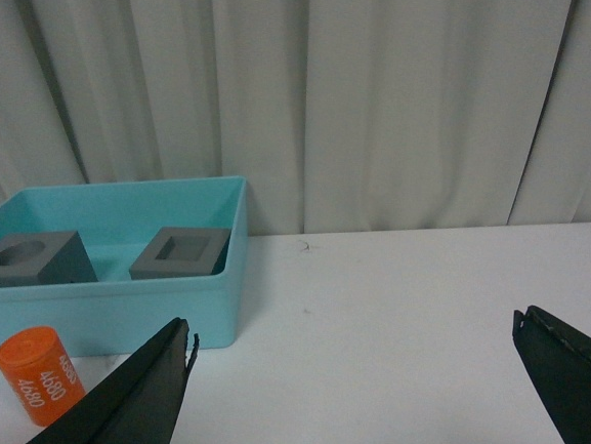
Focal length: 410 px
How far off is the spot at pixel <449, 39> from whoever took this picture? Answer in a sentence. Measured from the camera, the spot at pixel <449, 39> is 48.8 cm away.
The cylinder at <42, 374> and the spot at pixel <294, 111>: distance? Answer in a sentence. The distance of the cylinder at <42, 374> from the spot at pixel <294, 111> is about 39.3 cm.
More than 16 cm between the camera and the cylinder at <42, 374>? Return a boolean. true
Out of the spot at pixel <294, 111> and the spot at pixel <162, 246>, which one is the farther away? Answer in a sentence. Given the spot at pixel <294, 111> and the spot at pixel <162, 246>, the farther one from the lens is the spot at pixel <294, 111>.
